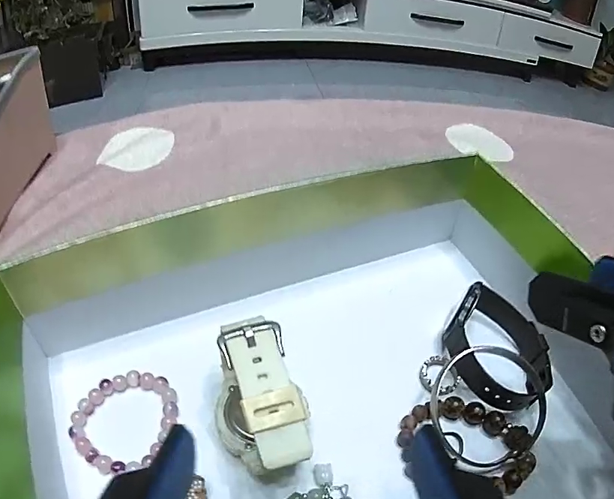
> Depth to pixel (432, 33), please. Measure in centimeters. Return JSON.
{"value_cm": 168.0}
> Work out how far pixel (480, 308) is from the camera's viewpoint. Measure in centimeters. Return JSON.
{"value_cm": 25.6}
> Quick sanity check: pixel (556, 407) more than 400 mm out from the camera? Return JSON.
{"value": false}
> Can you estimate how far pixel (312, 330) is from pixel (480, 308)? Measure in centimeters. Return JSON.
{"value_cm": 10.0}
